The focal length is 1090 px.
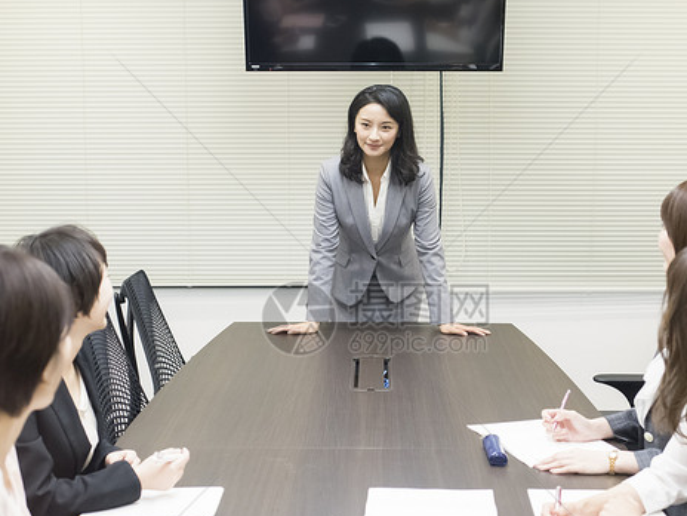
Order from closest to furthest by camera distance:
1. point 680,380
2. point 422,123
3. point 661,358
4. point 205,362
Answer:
point 680,380, point 661,358, point 205,362, point 422,123

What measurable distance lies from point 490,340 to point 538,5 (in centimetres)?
187

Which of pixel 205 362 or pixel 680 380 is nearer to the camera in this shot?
pixel 680 380

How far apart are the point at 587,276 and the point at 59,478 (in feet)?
11.1

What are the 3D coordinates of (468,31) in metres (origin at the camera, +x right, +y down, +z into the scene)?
(0.52, -0.94, 4.60)

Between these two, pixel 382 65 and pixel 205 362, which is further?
pixel 382 65

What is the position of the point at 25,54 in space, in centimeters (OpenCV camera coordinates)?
(-142, -91, 501)

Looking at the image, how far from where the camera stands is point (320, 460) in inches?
95.4

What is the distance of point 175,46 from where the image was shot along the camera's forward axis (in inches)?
197

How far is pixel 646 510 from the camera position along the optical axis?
6.88 feet

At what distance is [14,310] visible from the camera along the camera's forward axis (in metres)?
1.43

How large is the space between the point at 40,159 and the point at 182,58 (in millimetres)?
799

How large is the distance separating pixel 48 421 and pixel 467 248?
3.11 meters

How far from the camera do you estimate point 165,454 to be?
2264 millimetres

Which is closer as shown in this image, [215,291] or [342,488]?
[342,488]

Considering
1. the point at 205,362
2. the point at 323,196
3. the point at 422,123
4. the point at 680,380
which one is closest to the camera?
the point at 680,380

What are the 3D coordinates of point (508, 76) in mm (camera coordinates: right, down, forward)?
(749, -820, 4987)

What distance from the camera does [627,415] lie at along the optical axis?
8.76 ft

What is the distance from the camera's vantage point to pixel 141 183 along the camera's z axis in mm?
5073

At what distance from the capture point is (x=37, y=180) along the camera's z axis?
508 cm

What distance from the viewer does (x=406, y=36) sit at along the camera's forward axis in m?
4.61

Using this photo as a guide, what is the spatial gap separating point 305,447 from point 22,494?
88 cm

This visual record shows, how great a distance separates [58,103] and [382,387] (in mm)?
2607
